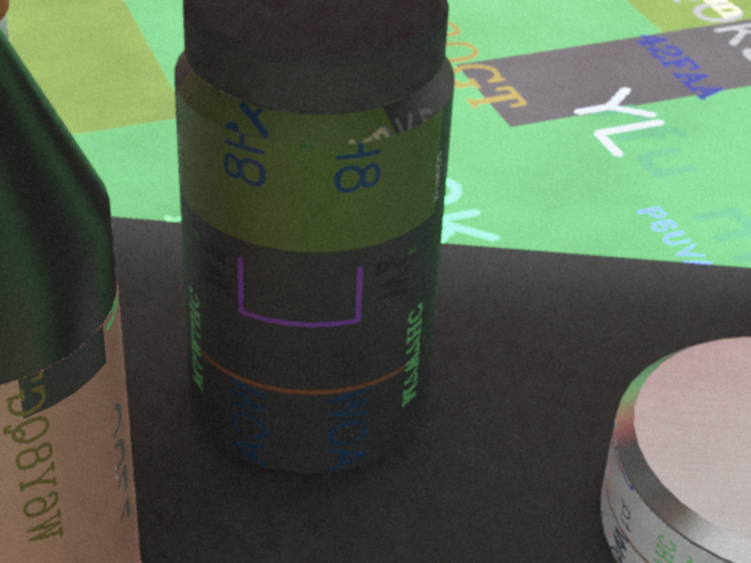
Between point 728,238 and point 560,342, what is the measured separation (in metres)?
0.11

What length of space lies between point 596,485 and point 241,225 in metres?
0.12

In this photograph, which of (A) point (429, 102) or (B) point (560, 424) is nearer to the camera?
(A) point (429, 102)

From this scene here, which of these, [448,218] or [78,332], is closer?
[78,332]

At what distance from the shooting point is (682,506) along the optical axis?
332 millimetres

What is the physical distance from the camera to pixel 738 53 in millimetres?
619

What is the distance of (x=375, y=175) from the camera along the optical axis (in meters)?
0.33

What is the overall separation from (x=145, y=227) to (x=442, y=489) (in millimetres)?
147

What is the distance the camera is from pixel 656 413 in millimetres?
356

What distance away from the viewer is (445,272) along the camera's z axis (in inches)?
18.03

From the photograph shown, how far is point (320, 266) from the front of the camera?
0.34 meters

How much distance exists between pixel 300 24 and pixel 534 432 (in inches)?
5.54

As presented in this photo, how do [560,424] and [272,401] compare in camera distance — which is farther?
[560,424]

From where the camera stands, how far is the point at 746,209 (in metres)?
0.52

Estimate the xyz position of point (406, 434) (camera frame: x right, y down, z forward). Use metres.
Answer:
(0.008, 0.041, 0.385)

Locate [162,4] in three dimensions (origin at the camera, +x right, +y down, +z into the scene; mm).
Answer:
(-93, -121, 635)

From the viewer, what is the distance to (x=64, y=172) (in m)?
0.25
